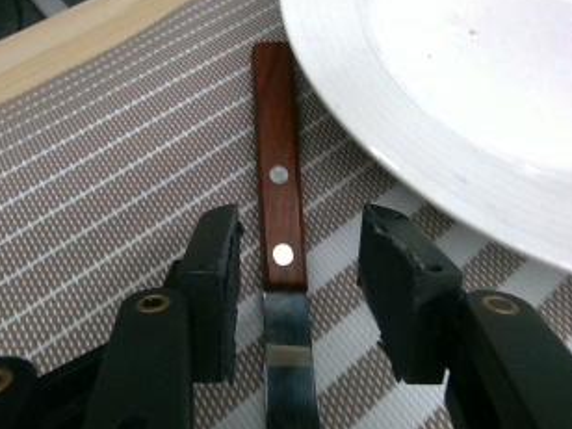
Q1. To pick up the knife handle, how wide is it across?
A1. About 1.3 centimetres.

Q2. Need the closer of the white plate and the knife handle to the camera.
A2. The knife handle.

